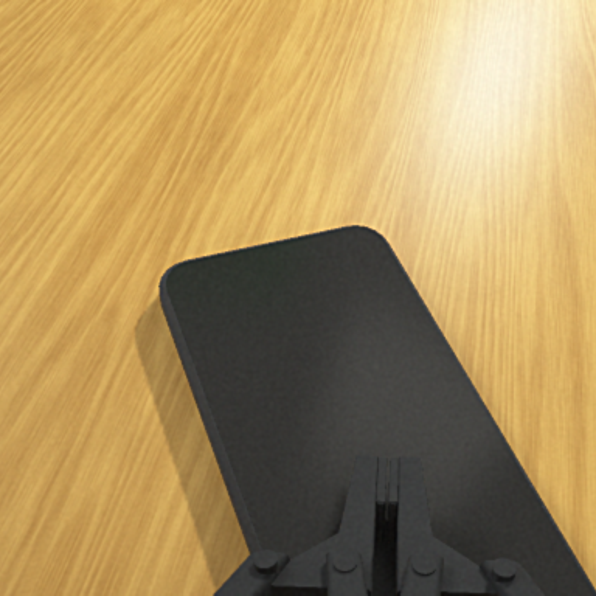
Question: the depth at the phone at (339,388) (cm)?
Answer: 18.3 cm

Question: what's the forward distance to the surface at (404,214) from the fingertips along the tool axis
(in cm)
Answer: 10.1 cm

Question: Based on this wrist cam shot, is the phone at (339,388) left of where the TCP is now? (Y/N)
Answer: Y

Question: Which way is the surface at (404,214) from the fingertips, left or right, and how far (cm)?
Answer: 0.4 cm to the right

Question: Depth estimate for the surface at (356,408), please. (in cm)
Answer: 18.1 cm

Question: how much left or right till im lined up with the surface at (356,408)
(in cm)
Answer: 0.9 cm to the left

